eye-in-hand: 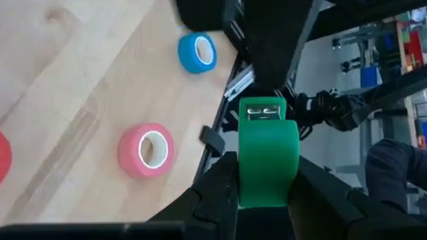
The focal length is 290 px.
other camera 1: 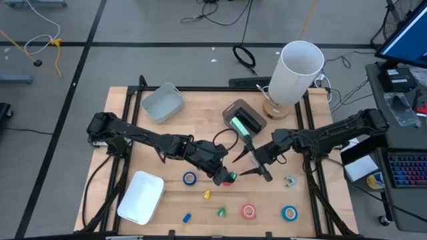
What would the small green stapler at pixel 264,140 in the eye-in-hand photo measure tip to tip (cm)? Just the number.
3.7
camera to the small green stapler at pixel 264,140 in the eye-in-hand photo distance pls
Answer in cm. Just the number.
8.6
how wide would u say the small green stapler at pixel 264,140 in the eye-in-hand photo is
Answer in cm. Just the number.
1.9
